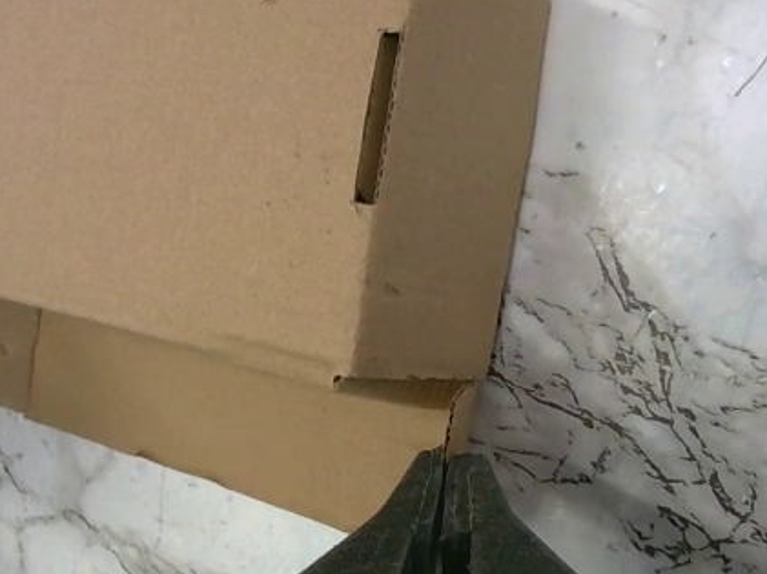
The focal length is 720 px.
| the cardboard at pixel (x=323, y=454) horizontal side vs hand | Left |
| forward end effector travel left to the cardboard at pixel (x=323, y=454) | 0.029 m |
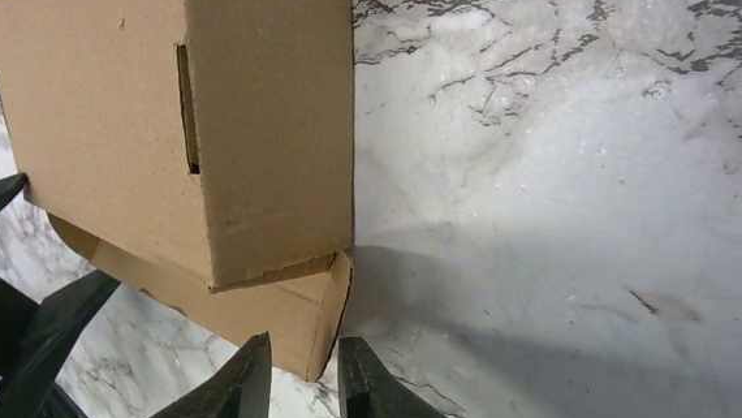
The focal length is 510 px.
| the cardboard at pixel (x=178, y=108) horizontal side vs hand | Left |
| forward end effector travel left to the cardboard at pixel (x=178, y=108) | 0.033 m |
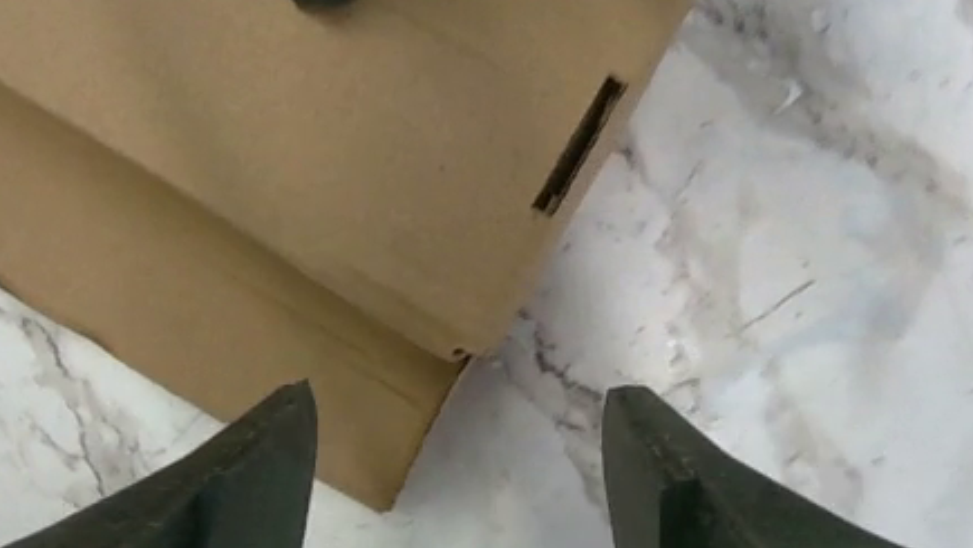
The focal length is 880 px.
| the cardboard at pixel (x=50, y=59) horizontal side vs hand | Left |
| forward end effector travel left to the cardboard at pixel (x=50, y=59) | 0.067 m |
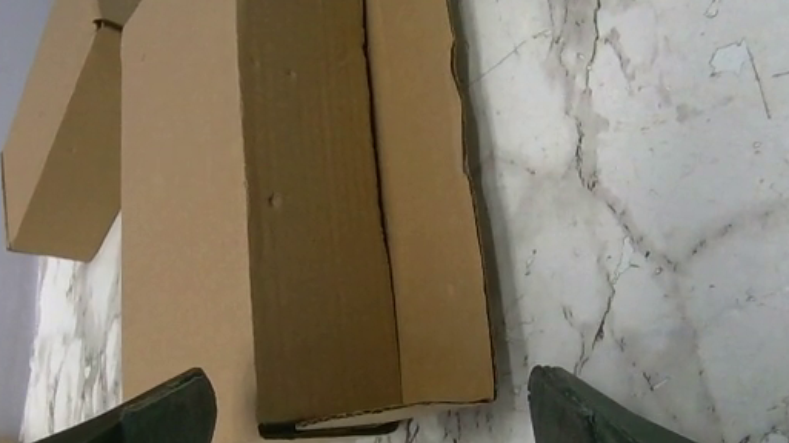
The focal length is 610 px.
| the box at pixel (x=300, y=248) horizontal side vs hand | Left |
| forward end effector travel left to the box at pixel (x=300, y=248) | 0.042 m |
